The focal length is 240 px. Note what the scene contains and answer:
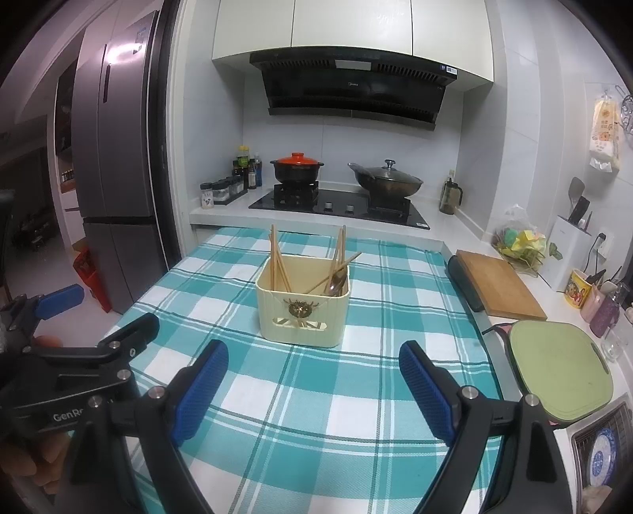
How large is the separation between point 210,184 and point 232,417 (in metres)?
0.908

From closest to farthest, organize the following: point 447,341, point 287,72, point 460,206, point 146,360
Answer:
point 146,360 → point 447,341 → point 287,72 → point 460,206

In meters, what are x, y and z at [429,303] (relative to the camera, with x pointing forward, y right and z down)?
(0.573, 0.303, 0.076)

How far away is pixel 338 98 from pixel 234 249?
89.2 centimetres

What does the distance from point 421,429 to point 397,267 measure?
1.648 feet

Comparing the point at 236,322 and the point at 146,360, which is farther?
the point at 236,322

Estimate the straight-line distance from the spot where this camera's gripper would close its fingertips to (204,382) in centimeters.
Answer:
6.2

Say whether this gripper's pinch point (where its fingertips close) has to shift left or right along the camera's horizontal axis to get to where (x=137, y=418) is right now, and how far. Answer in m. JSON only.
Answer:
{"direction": "left", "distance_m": 0.063}

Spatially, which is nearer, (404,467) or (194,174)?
(404,467)

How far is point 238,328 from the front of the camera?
48.0 centimetres

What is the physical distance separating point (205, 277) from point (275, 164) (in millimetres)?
657

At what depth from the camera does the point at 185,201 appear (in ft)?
2.893

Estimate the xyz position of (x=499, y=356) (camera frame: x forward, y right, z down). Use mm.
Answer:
(359, 375, 166)

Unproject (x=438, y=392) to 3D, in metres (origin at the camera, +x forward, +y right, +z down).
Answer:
(0.078, 0.049, 0.047)

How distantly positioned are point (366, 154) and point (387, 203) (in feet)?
1.300

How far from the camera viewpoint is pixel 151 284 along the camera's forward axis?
1.115 metres

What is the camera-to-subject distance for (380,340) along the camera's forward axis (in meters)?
0.470

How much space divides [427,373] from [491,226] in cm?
101.1

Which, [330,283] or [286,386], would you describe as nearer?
[286,386]

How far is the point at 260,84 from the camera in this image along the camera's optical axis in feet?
3.497

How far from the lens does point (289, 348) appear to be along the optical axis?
44.6 cm

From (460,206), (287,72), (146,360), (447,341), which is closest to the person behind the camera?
(146,360)

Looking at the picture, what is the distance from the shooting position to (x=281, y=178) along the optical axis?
41.24 inches

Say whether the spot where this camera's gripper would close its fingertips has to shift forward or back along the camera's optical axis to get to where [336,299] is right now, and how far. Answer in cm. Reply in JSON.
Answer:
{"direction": "forward", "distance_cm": 25.8}

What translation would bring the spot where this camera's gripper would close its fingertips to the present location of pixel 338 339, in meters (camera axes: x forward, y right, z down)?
(0.317, 0.047, 0.088)

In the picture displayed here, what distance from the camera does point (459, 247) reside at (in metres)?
0.758

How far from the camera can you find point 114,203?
0.907m
